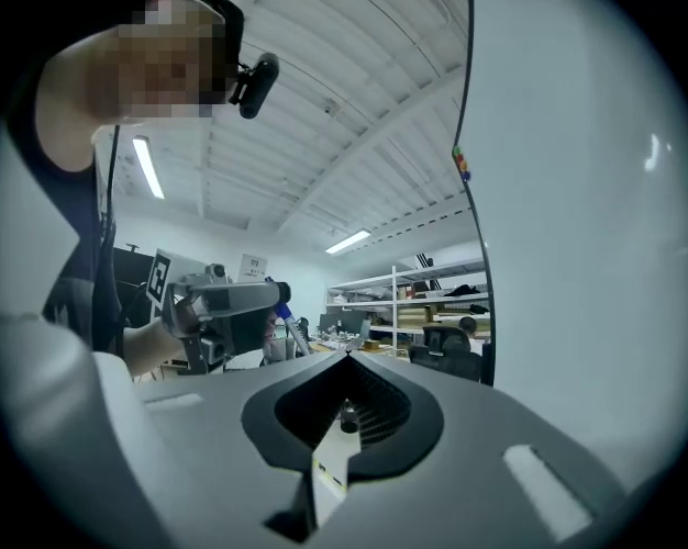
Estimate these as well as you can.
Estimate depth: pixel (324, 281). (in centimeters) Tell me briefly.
The camera sees pixel (324, 281) at a depth of 384.7 centimeters.
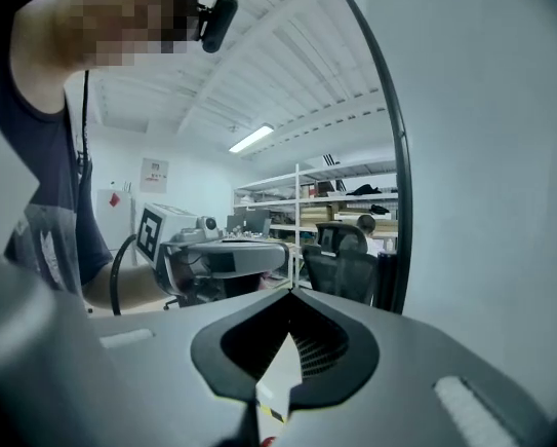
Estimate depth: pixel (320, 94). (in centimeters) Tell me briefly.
The camera sees pixel (320, 94) at a depth of 165.5 centimeters.
